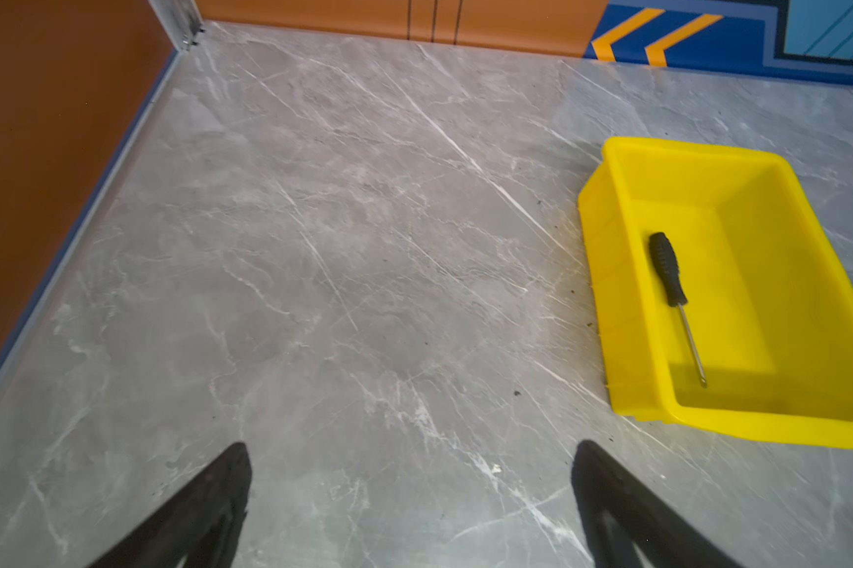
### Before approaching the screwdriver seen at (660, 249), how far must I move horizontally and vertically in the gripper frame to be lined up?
24.8 cm right; 4.5 cm down

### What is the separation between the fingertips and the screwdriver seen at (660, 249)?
35.5 cm

